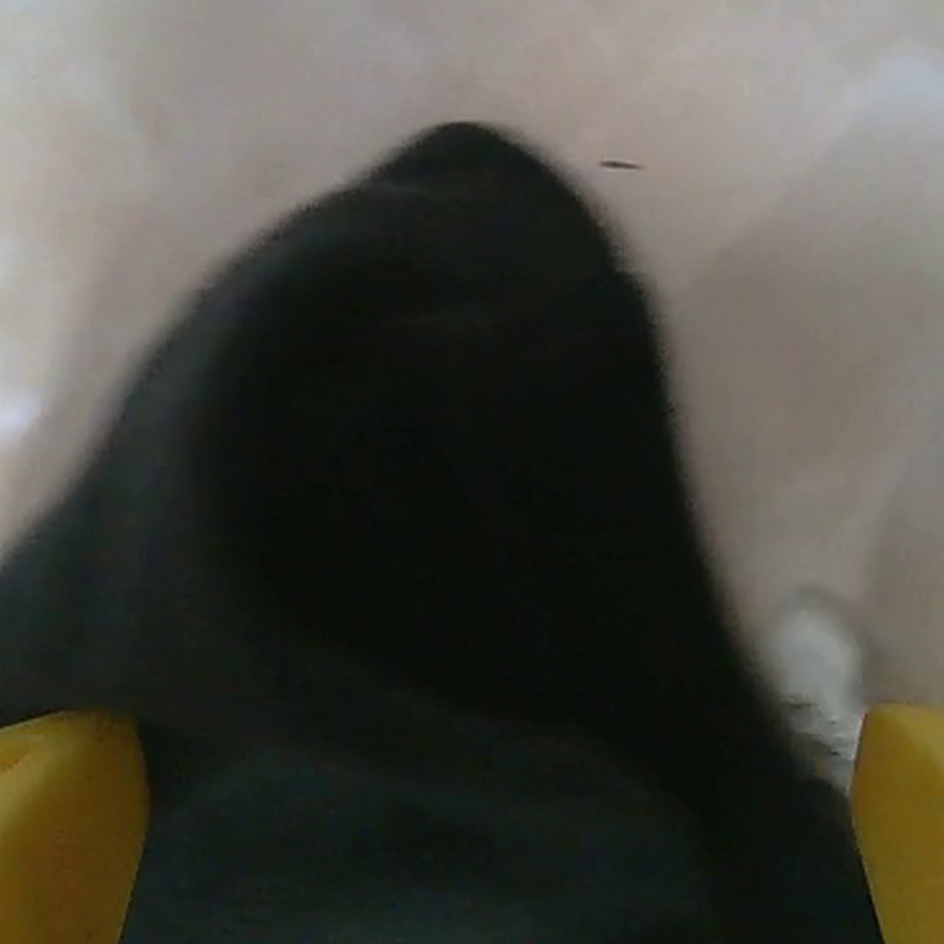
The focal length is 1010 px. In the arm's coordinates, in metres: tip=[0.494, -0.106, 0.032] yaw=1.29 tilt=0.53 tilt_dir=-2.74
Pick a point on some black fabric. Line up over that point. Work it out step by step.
Black fabric: at (372, 551)
Going straight down, the gripper lands at: (540, 711)
Error right in the image: about -0.017 m
Error up in the image: about 0.017 m
Image right, in the arm's axes = (cos(yaw), sin(yaw)) = (cos(1.29), sin(1.29)) = (0.277, 0.961)
Image up, in the arm's axes = (-sin(yaw), cos(yaw)) = (-0.961, 0.277)
Move = error right * image right + error up * image up = -0.017 * (0.277, 0.961) + 0.017 * (-0.961, 0.277) = (-0.021, -0.012) m
Target = tip + move = (0.494, -0.106) + (-0.021, -0.012) = (0.473, -0.118) m
Distance to move = sqrt((-0.021)^2 + (-0.012)^2) = 0.024 m
Lined up before moving (within 0.02 m)? 0.024 >= 0.02, so no
